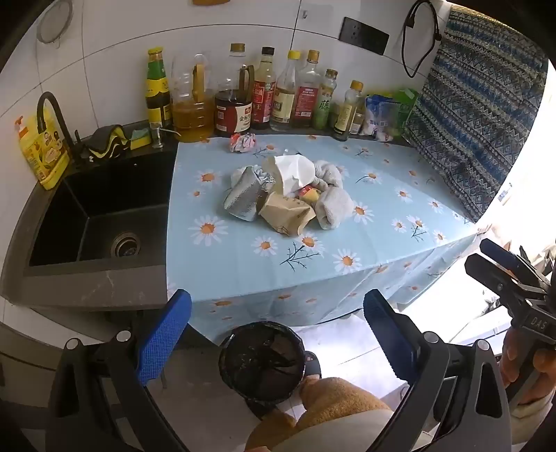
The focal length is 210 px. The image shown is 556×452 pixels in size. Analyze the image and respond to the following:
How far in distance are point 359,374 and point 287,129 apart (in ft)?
4.10

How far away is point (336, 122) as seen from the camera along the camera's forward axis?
580 millimetres

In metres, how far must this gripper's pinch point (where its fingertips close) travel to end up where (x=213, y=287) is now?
0.20

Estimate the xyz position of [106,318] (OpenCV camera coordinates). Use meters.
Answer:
(-0.361, 0.180, 0.313)

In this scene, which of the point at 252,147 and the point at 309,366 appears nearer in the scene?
the point at 252,147

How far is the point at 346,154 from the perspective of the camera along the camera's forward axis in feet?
1.85

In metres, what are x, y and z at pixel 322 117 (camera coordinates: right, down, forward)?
(0.135, -0.359, 0.595)

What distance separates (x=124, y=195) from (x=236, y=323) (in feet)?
1.62

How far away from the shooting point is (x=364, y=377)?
95.4 cm

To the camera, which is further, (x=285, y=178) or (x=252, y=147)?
(x=252, y=147)

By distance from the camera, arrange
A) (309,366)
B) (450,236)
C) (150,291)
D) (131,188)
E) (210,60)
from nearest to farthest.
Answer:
(150,291) < (210,60) < (450,236) < (131,188) < (309,366)

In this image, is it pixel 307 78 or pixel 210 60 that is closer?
pixel 210 60

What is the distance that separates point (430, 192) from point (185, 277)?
27.35 inches

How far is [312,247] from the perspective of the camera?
363 mm

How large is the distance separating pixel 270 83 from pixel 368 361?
1.38 metres

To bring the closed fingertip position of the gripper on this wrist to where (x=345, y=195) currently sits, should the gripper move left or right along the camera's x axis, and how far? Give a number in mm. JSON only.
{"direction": "right", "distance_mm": 112}

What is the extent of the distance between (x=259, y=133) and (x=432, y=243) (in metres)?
0.54

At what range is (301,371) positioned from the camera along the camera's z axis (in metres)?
0.53

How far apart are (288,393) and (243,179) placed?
553 millimetres

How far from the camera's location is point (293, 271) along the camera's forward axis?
332 mm

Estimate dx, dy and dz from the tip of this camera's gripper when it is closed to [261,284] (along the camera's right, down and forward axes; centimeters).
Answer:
(-2.6, 4.3, 18.1)

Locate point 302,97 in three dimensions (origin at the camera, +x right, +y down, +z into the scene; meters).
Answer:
(0.066, -0.383, 0.522)

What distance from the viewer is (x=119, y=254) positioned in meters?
0.49

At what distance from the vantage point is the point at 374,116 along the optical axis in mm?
609

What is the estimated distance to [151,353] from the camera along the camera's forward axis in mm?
63

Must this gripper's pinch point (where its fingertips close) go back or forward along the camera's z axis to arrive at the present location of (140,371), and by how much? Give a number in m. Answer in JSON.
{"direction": "back", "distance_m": 0.079}

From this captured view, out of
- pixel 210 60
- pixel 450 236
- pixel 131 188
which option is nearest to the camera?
pixel 210 60
